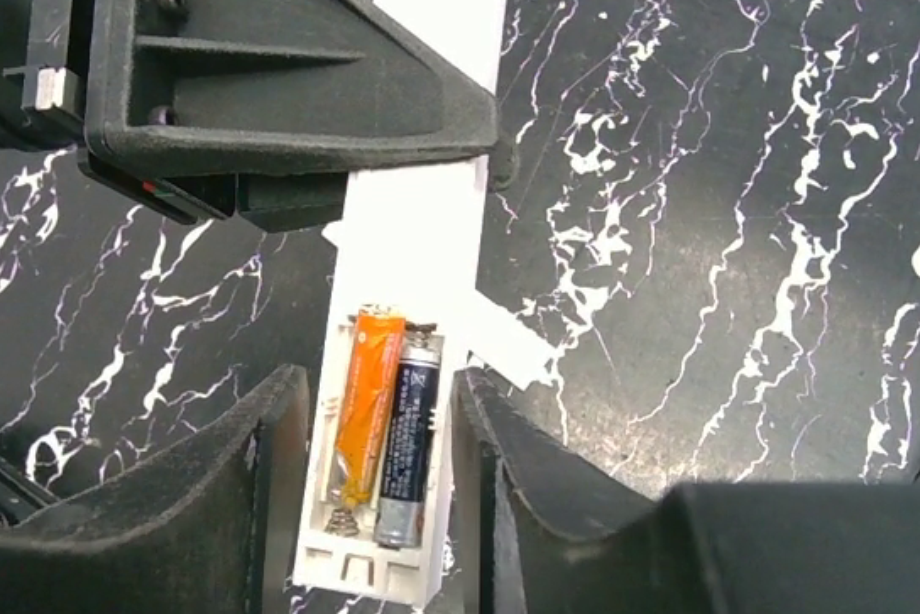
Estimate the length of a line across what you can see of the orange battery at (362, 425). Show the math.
True size ~ 4.2 cm
Opposite edges: (349, 508), (382, 310)
Size in the image = sqrt((382 - 349)**2 + (508 - 310)**2) = 201 px
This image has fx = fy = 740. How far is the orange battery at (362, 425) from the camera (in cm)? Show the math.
Distance from the camera = focal length * true size / size in the image = 740 * 4.2 / 201 = 15.5 cm
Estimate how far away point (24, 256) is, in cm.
47.2
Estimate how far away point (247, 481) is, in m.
0.109
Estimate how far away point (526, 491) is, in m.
0.082
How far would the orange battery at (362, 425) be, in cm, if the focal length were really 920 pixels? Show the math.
Distance from the camera = focal length * true size / size in the image = 920 * 4.2 / 201 = 19.2 cm
